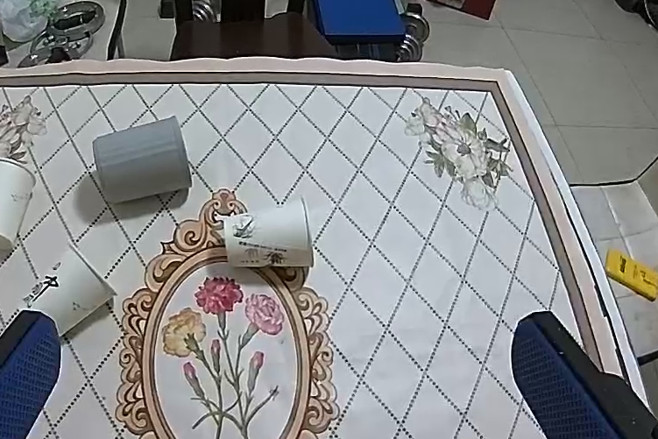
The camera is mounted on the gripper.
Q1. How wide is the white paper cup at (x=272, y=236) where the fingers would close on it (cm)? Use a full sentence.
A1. Side to side, the width of the white paper cup at (x=272, y=236) is about 5.9 cm.

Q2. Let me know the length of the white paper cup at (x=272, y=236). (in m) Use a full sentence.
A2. The actual length of the white paper cup at (x=272, y=236) is close to 0.084 m.

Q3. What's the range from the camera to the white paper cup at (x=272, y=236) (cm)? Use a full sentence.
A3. Measured from the camera, the white paper cup at (x=272, y=236) is 52.6 cm away.

